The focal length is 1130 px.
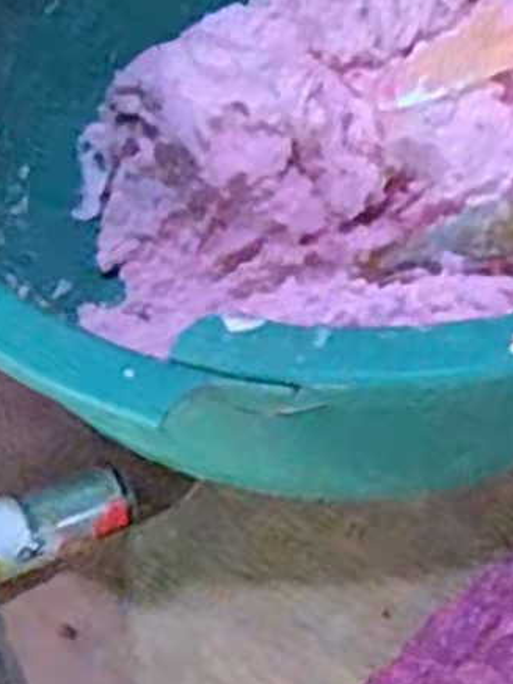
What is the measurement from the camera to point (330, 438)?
1.362 ft

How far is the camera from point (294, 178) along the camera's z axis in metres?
0.57

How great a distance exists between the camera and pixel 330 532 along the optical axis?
0.53 m

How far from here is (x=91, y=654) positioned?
1.667 ft

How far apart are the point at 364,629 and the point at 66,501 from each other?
14.5cm

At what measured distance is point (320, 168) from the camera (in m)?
0.58

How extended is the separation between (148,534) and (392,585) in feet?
0.39

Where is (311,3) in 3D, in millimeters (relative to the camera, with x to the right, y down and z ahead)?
(30, -186, 620)

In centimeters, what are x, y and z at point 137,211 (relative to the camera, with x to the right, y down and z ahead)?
(-6.3, -7.0, 60.0)

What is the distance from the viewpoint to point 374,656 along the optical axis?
0.49 meters

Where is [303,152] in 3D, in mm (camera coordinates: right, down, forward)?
(24, -95, 569)

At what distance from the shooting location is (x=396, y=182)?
588mm

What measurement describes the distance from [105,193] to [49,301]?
0.282ft

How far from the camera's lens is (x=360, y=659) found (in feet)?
1.62

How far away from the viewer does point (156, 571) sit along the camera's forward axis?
0.53m
